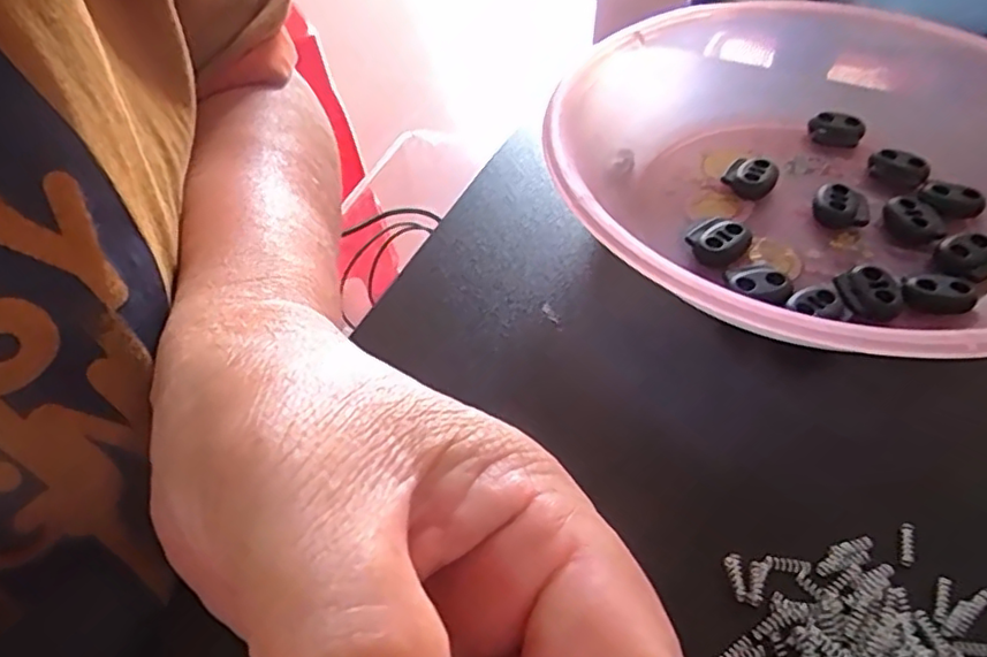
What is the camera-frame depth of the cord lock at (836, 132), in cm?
28.7
